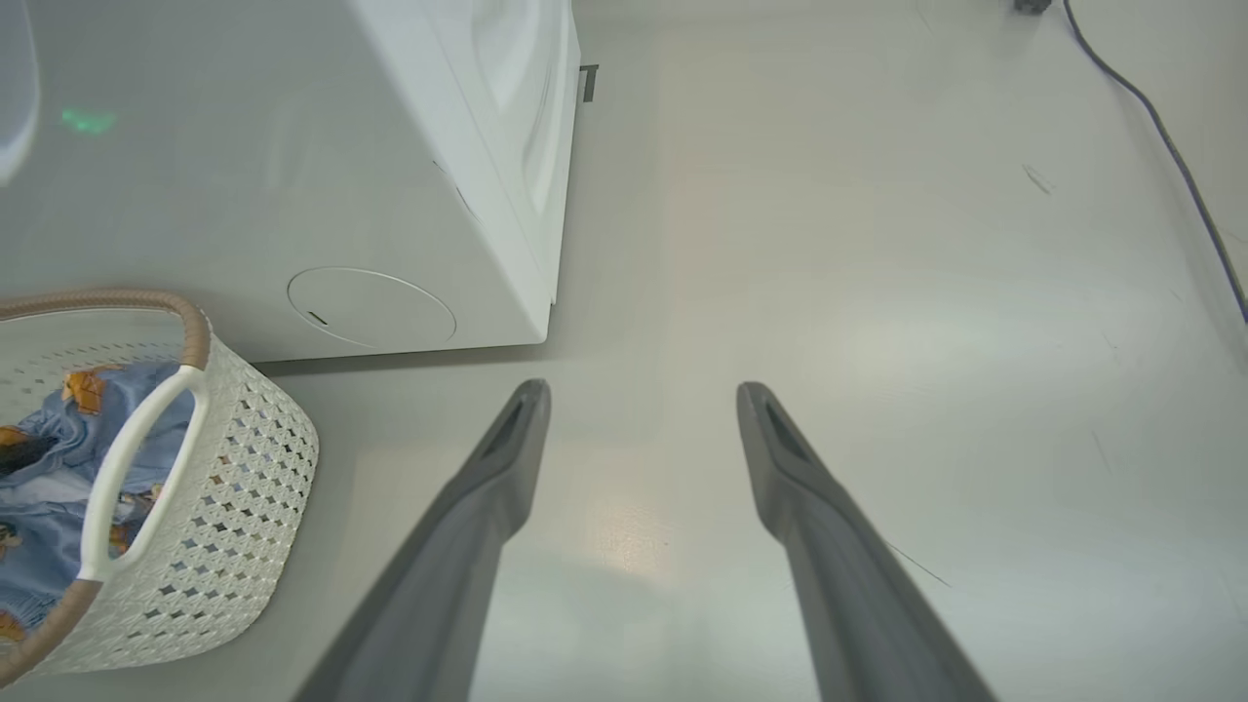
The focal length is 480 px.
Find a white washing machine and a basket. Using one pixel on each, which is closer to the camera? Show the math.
White washing machine: pixel (284, 157), depth ≈ 23.1 cm
Basket: pixel (158, 603), depth ≈ 25.4 cm
Depths: 23.1 < 25.4
Closer: white washing machine
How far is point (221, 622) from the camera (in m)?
0.300
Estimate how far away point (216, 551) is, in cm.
28.8
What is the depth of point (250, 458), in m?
0.311
